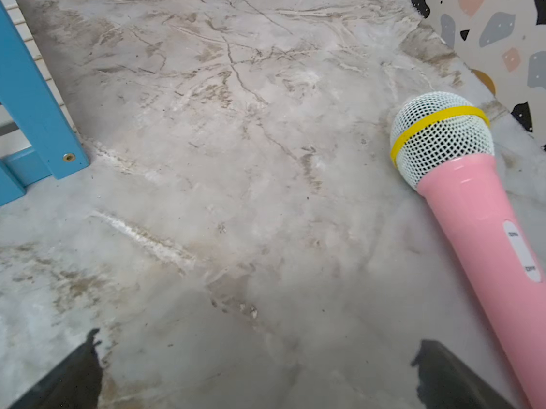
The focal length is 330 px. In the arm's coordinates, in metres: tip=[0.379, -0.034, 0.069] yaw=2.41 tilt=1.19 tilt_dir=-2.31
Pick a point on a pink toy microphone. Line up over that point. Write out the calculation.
Pink toy microphone: at (439, 136)
Where the gripper would land: (261, 397)
Offset right in the image ≈ 0.091 m
Offset up in the image ≈ 0.099 m
Image right, in the arm's axes = (cos(yaw), sin(yaw)) = (cos(2.41), sin(2.41)) = (-0.744, 0.668)
Image up, in the arm's axes = (-sin(yaw), cos(yaw)) = (-0.668, -0.744)
Move = offset right × image right + offset up × image up = 0.091 × (-0.744, 0.668) + 0.099 × (-0.668, -0.744) = (-0.134, -0.013) m
Goal = tip + move = (0.379, -0.034) + (-0.134, -0.013) = (0.245, -0.047) m
Length of the move = √((-0.134)² + (-0.013)²) = 0.135 m
Lined up before moving (within 0.02 m)? 0.135 ≥ 0.02, so no
